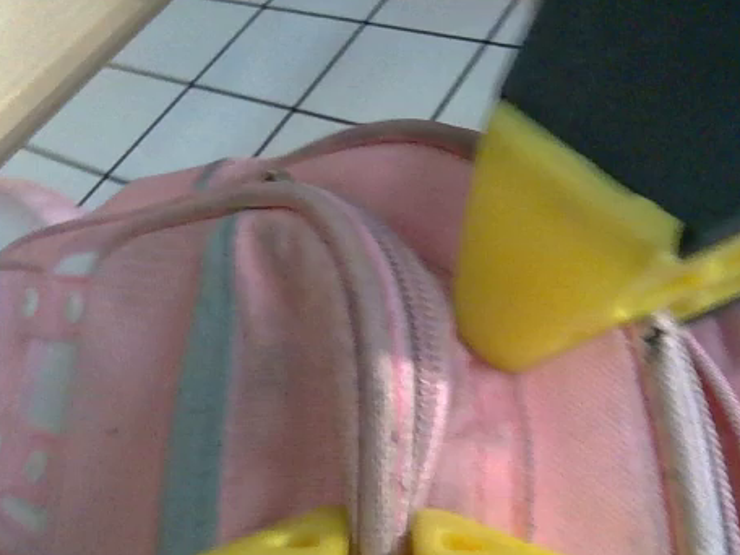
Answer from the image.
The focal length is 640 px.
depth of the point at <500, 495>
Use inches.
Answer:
3.9
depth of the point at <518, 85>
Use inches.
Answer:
3.6
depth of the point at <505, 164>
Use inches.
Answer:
3.7
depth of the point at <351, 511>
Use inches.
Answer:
3.2
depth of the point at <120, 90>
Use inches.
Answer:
20.3
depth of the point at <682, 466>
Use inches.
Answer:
3.8
